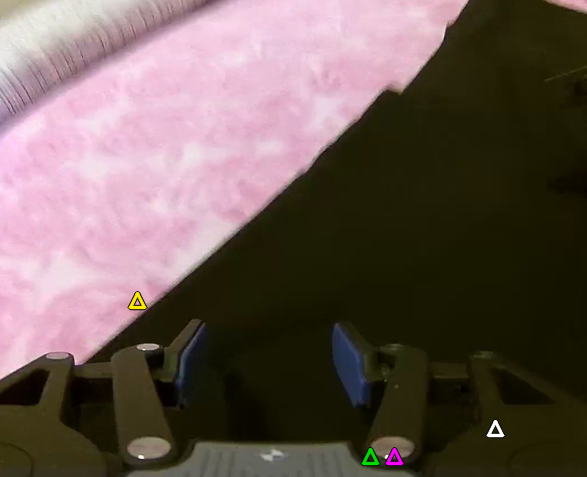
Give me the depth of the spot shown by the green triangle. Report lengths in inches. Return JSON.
{"answer_in": 2.4}

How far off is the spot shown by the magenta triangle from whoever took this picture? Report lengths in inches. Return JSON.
{"answer_in": 2.3}

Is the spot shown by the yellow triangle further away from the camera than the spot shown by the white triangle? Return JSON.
{"answer": true}

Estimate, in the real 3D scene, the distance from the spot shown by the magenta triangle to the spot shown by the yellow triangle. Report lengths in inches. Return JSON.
{"answer_in": 9.2}

